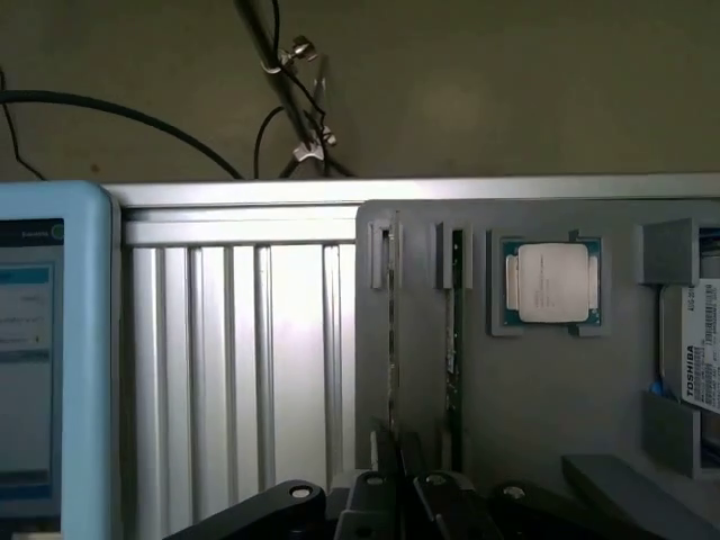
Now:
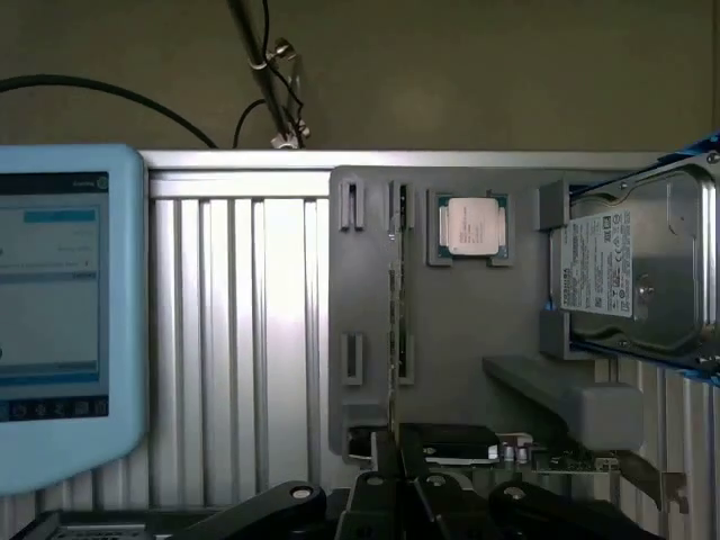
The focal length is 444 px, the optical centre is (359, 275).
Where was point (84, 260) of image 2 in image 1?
[35, 334]
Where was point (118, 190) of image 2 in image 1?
[76, 241]
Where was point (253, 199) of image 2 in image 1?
[257, 245]
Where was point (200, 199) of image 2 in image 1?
[189, 246]
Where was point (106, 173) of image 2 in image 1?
[61, 220]
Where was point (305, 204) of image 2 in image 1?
[324, 250]
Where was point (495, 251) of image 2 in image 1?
[584, 317]
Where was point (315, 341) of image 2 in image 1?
[338, 431]
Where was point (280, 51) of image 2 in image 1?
[299, 51]
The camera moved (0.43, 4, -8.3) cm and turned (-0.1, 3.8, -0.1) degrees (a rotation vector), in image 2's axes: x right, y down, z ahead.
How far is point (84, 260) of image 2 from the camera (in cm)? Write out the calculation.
In image 1: (35, 334)
Lens distortion: small
Corrected for the turn = (35, 334) rotated by (0.1, -3.8, 0.1) degrees = (-13, 336)
Disparity in x = -13 - 84 = -97 px
Pixels from centre = -13 - 359 = -372 px
Depth = (focal length * move right - pixels from centre * move ahead) / disparity = (444 * 0.43 - (-372) * (-8.3)) / (-97) = (190.92 - 3087.6) / (-97) = -2896.68 / (-97) = 29.9 cm
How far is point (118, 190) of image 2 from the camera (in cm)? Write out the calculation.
In image 1: (76, 241)
Lens distortion: small
Corrected for the turn = (76, 241) rotated by (0.1, -3.8, 0.1) degrees = (33, 238)
Disparity in x = 33 - 118 = -85 px
Pixels from centre = 33 - 359 = -326 px
Depth = (focal length * move right - pixels from centre * move ahead) / disparity = (444 * 0.43 - (-326) * (-8.3)) / (-85) = (190.92 - 2705.8) / (-85) = -2514.88 / (-85) = 29.6 cm
